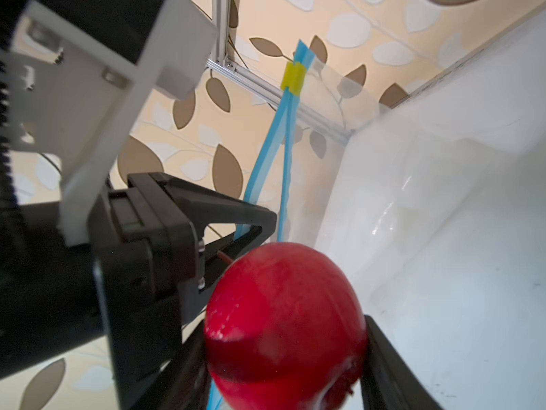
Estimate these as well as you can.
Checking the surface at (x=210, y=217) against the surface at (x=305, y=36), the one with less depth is the surface at (x=210, y=217).
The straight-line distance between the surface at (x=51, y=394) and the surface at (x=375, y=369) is 73.2 cm.
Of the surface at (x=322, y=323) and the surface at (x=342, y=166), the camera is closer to the surface at (x=322, y=323).
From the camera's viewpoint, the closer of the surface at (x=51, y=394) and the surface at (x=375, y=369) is the surface at (x=375, y=369).
